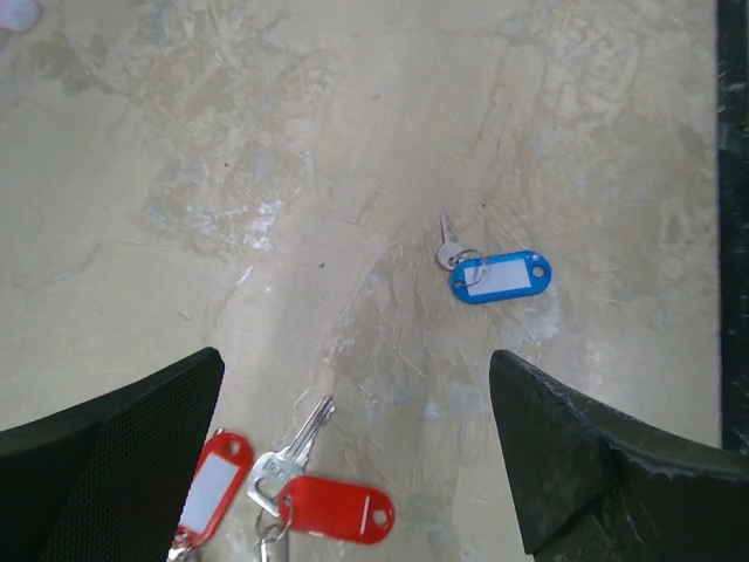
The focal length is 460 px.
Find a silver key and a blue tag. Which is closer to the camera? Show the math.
Silver key: pixel (274, 468), depth ≈ 19.7 cm
Blue tag: pixel (519, 274), depth ≈ 21.9 cm
Comparison: 19.7 < 21.9
Closer: silver key
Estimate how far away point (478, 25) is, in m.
0.28
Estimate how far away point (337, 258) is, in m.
0.23
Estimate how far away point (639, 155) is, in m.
0.24
